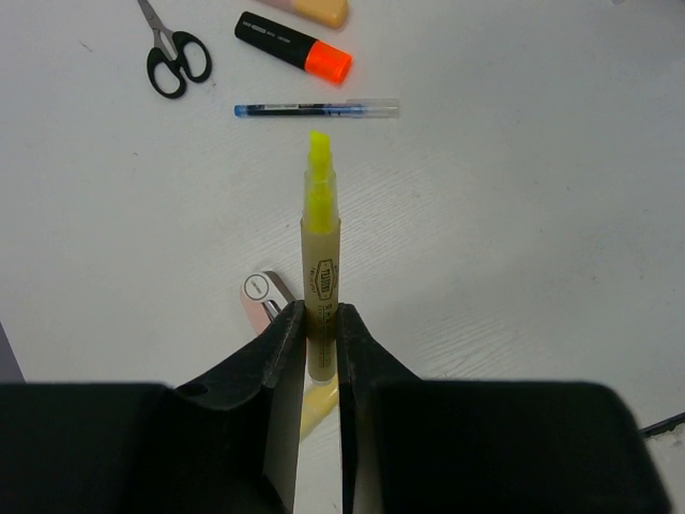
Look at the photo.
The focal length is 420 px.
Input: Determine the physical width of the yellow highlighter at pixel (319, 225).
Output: 0.010 m
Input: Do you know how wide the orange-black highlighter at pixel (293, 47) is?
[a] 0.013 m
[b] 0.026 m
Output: [b]
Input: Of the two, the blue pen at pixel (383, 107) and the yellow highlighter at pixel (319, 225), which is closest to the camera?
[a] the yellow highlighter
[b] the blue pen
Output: [a]
